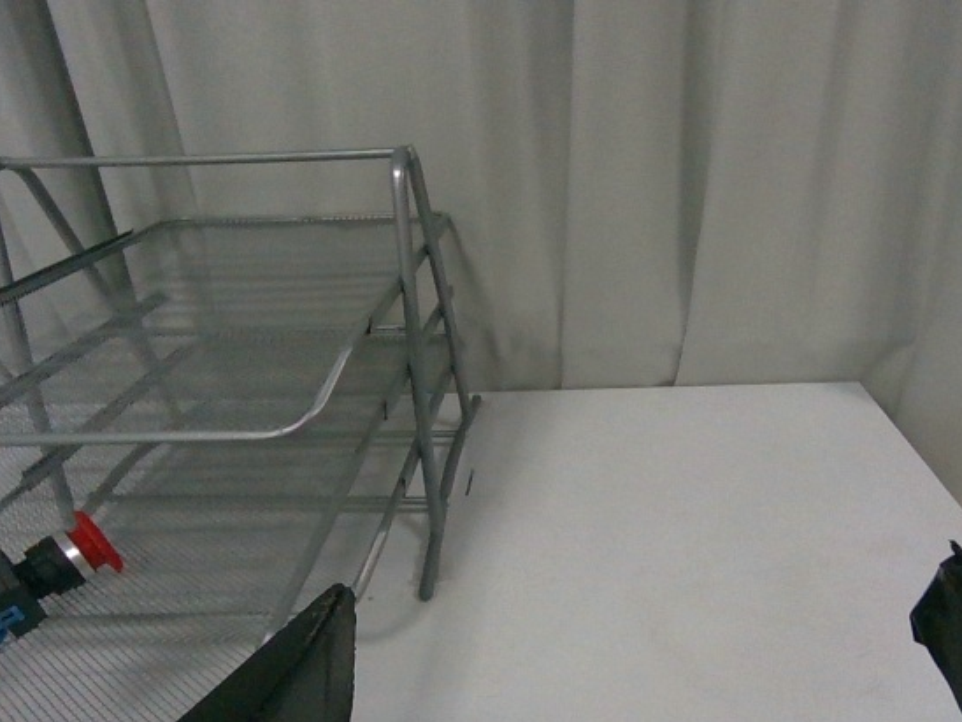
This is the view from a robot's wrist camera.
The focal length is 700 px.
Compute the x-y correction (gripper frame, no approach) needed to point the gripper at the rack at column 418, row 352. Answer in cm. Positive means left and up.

9.5, -10.5

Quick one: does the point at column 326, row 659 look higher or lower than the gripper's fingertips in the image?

lower

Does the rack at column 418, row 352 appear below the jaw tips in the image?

no

